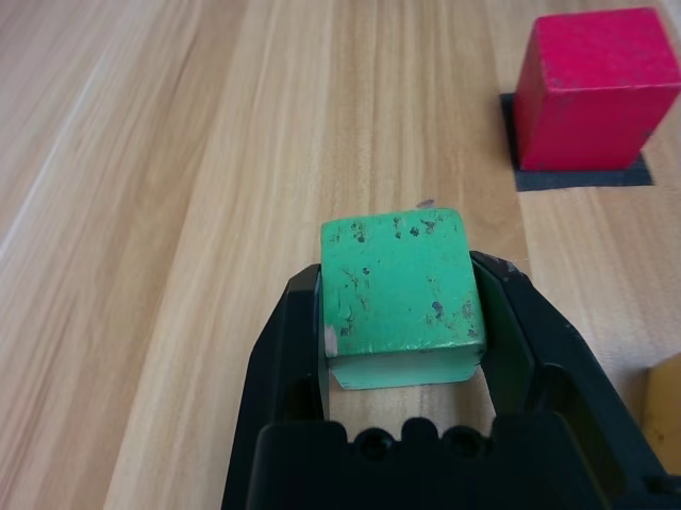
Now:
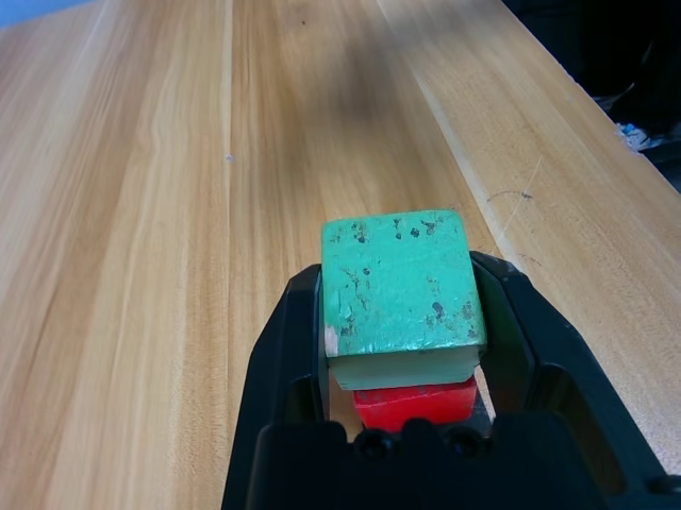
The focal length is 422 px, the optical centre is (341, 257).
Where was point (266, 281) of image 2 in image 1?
[415, 47]
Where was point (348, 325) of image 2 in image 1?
moved
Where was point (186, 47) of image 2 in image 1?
out of view
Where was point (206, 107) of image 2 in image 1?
out of view
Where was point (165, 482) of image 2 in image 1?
[305, 188]
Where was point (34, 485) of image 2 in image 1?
[181, 176]
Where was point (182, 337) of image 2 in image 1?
[324, 83]
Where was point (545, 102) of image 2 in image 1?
out of view
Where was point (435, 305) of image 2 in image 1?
moved
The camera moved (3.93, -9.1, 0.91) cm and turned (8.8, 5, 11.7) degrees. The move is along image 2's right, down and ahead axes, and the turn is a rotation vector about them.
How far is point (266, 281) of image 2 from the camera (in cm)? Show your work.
In image 1: (415, 47)
Lens distortion: small
Corrected for the turn = (415, 47) rotated by (-8.8, -5, -11.7) degrees = (340, 117)
Parallax in y = 117 - 281 = -164 px
Pixels from centre = 117 - 257 = -140 px
Depth = (focal length * move down - pixels from centre * move ahead) / parallax = (422 * (-9.1) - (-140) * 0.91) / (-164) = (-3840.2 - (-127.4)) / (-164) = -3712.8 / (-164) = 22.6 cm
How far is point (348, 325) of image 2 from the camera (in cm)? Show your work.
In image 1: it moved, so can't triangulate
Estimated depth ~ 10.9 cm
